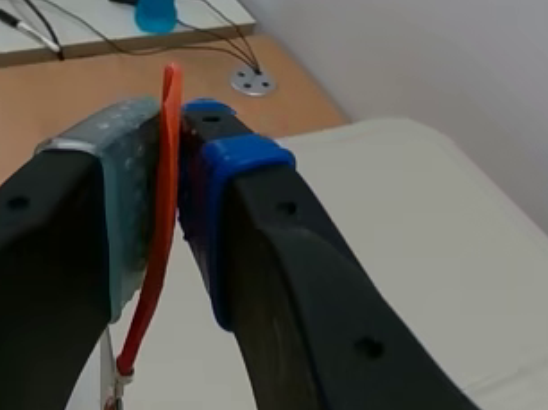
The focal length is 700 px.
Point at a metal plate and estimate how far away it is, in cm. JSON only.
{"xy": [253, 83], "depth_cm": 107.7}
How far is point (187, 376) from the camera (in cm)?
45.1
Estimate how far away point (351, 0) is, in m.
0.98
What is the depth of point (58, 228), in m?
0.09
